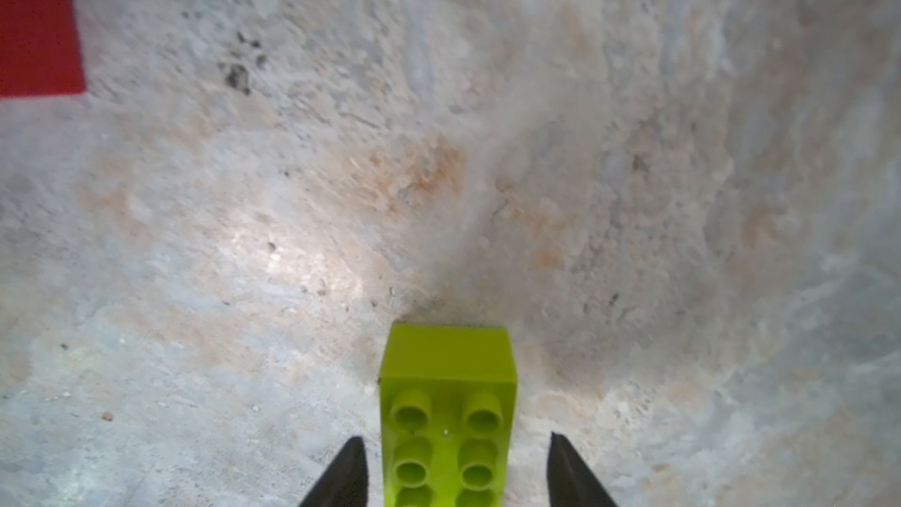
Distance from the claw tips to the lime lego brick at pixel (447,369) is estimated at 24 millimetres.
